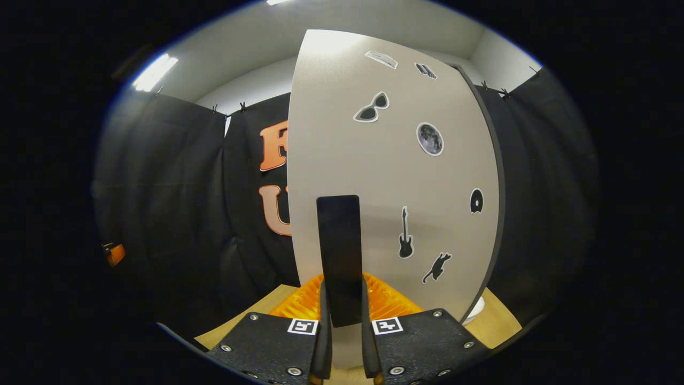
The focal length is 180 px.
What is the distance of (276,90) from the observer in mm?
1070

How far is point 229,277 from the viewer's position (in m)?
0.67

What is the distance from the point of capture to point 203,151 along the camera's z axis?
706mm

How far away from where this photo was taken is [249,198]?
0.99 meters

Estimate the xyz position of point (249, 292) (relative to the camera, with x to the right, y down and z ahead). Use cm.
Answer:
(-54.0, 63.1, 73.4)

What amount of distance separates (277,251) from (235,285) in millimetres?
378

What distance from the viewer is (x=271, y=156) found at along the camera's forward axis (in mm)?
1004

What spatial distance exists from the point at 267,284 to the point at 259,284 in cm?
5.9

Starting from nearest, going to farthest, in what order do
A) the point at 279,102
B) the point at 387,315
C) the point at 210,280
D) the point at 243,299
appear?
the point at 387,315, the point at 210,280, the point at 243,299, the point at 279,102

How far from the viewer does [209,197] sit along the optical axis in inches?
28.30

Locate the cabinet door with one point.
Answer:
[395,176]

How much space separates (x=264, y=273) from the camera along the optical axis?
89.5 centimetres

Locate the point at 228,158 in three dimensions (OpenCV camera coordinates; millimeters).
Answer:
(-720, -268, 885)

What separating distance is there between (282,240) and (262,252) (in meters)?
0.16

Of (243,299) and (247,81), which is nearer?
(243,299)

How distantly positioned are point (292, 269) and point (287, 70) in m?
1.80

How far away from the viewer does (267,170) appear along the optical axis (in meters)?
1.01

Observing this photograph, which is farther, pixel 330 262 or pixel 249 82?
pixel 249 82
